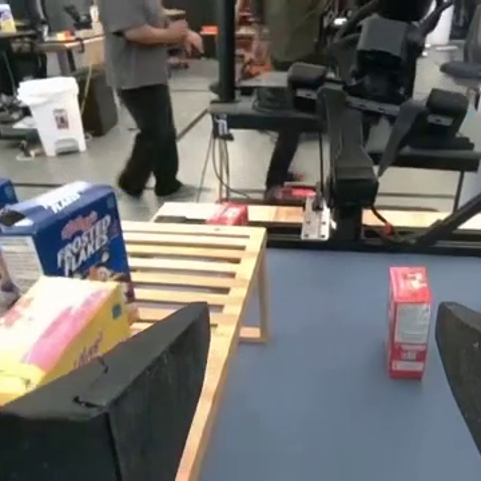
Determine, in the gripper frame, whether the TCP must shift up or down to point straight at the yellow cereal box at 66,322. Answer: down
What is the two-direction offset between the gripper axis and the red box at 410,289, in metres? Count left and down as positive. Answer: [-0.129, 0.156]
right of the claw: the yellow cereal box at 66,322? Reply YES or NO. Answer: NO.
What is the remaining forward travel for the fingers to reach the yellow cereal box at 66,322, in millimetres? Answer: 64
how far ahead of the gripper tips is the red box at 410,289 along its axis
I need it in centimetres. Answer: 34.2
